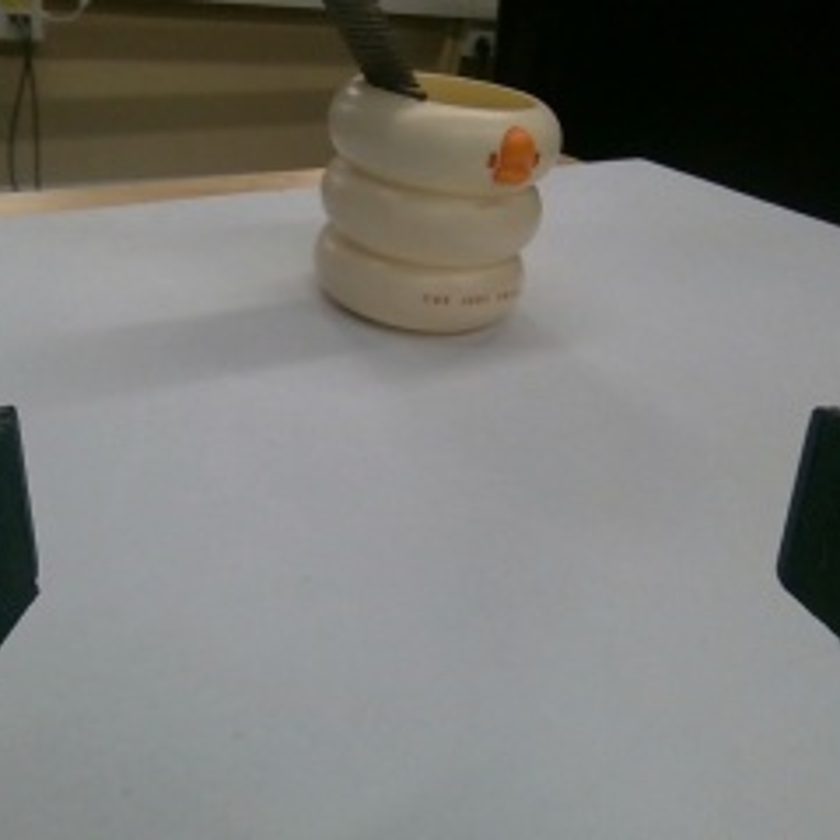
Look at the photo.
Query: How wide does the hand have to open to take the cream ribbed holder at pixel [439, 208]?
A) 97 millimeters B) 145 millimeters C) 217 millimeters
Result: A
Query: Please report the distance between the lens and the dark comb at pixel [372, 43].
A) 39 millimeters B) 153 millimeters C) 303 millimeters D) 77 millimeters
Result: C
